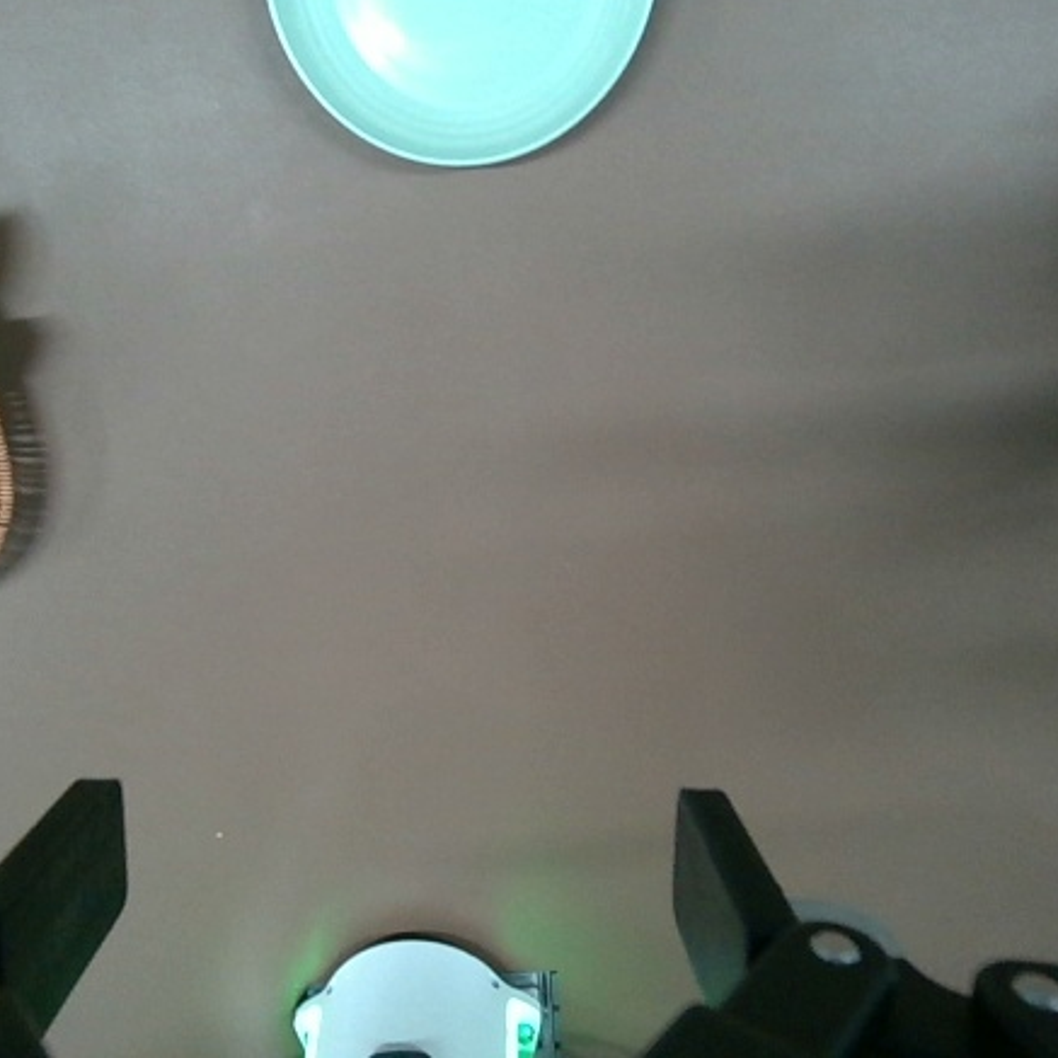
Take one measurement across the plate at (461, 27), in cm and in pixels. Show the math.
Actual span: about 18.6 cm
Edges: (277, 31), (642, 31)
Span in the image = 642 - 277 = 365 px
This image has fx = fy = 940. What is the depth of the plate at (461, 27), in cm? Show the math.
Depth = focal length * actual span / span in the image = 940 * 18.6 / 365 = 47.9 cm
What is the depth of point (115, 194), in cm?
52.8
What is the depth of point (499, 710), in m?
0.636
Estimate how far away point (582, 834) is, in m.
0.668
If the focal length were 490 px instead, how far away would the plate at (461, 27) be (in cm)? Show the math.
Depth = focal length * actual span / span in the image = 490 * 18.6 / 365 = 25.0 cm
